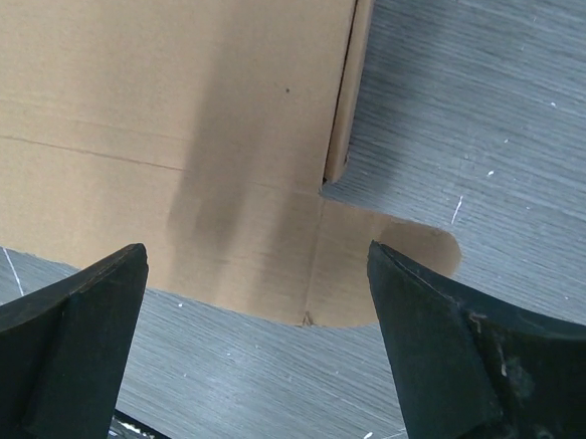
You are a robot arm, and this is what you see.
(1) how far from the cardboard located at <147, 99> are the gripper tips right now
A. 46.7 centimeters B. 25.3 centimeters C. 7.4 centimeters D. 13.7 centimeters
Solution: C. 7.4 centimeters
